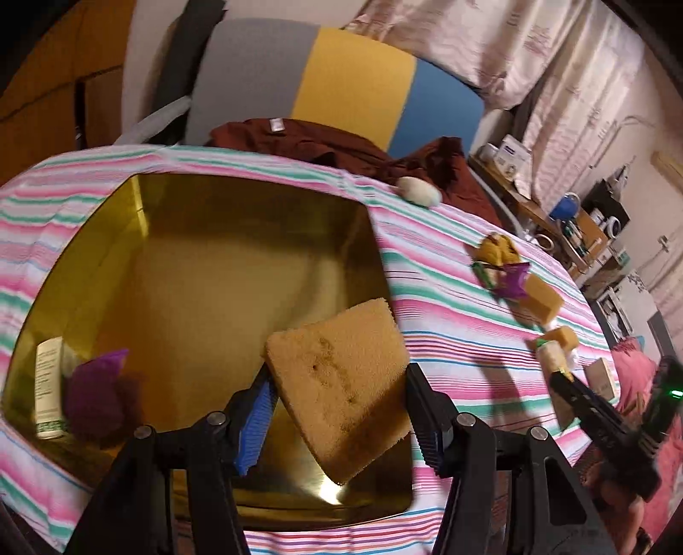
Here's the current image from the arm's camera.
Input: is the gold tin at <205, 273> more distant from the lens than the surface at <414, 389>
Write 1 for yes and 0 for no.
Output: 1
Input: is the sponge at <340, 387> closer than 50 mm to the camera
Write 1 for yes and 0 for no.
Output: 0
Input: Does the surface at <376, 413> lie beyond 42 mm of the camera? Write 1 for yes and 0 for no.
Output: 1
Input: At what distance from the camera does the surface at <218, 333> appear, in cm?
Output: 19.0 cm, roughly.
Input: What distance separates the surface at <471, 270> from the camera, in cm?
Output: The depth is 37.5 cm.
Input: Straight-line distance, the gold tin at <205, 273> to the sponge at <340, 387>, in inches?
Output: I'd say 7.1 in.
